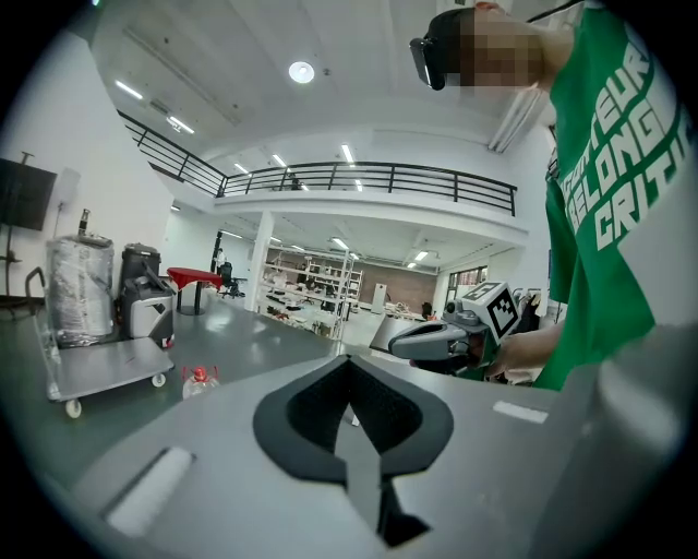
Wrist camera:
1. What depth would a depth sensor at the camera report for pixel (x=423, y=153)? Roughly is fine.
Somewhere near 3.3 metres.
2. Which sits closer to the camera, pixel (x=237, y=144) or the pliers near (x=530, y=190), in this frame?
I can't spot any pliers.
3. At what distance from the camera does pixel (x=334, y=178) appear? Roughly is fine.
Its depth is about 3.3 metres.
